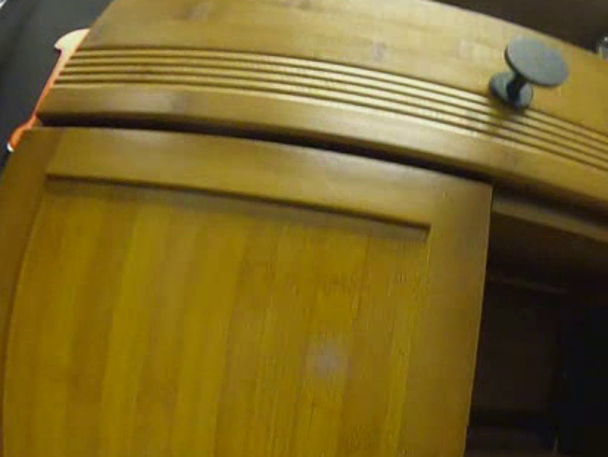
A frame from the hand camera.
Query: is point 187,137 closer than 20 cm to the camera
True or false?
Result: False.
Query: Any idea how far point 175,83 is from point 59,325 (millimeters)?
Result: Close to 154 mm.
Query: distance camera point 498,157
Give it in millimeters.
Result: Estimated at 237 mm.
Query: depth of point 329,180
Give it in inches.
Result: It's roughly 9.1 in from the lens.
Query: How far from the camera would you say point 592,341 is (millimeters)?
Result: The camera is 472 mm from point 592,341.
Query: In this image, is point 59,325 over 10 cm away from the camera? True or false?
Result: True.
